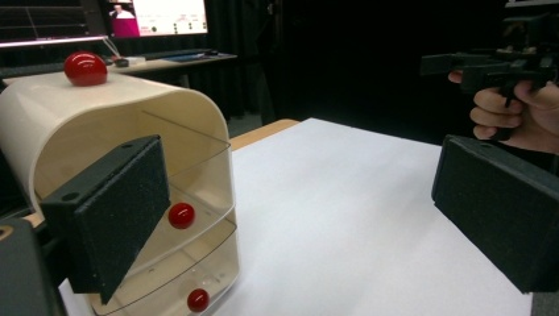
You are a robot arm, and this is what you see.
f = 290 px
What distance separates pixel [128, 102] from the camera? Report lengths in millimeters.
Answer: 166
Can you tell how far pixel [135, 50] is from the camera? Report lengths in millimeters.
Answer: 1765
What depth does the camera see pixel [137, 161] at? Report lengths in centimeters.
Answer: 7.3
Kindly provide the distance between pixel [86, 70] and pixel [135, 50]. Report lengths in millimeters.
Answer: 1845
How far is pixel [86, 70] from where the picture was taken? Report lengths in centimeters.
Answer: 19.8
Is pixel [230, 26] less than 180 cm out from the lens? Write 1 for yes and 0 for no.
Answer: 0
